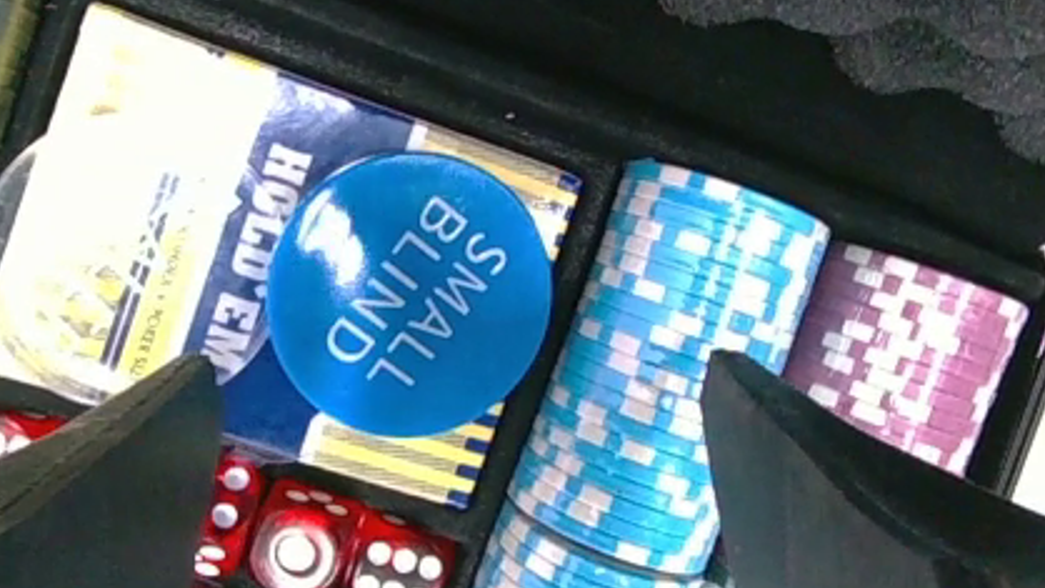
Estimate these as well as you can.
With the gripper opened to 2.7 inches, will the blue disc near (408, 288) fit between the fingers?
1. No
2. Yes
2. Yes
